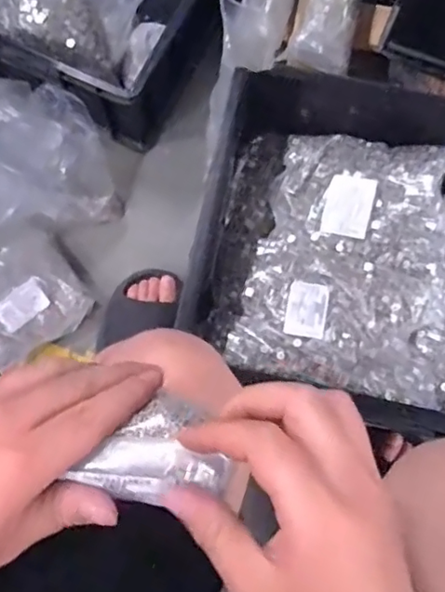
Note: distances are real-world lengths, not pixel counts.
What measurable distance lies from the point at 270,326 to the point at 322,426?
0.342 meters

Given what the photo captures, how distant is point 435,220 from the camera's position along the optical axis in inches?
25.53

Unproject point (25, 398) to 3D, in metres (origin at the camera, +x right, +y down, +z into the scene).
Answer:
(-0.099, 0.051, 0.276)

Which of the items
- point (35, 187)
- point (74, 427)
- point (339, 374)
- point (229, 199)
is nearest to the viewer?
point (74, 427)

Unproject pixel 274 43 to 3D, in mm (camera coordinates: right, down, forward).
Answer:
(76, -375, 809)

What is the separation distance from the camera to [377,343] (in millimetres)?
592

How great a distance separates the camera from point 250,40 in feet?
2.641

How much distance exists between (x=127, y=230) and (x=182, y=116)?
201 millimetres

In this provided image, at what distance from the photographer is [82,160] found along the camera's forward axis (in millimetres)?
835

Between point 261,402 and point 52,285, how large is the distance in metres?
0.609

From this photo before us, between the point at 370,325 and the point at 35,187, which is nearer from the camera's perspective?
the point at 370,325

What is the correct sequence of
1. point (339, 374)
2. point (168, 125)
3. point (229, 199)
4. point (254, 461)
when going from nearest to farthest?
point (254, 461) → point (339, 374) → point (229, 199) → point (168, 125)

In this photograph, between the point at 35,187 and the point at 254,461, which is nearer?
the point at 254,461

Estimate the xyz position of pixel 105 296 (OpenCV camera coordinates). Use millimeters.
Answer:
(-176, 1, 825)

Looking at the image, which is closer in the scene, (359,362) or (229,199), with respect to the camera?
(359,362)

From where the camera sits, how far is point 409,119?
0.637 metres

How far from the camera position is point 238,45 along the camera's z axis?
31.75 inches

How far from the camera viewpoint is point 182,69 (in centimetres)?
86.0

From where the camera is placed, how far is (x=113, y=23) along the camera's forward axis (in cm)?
86.8

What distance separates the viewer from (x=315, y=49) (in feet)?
2.466

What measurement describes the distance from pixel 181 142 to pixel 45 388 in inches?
24.73

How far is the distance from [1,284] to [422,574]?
0.684m

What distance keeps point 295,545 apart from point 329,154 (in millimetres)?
513
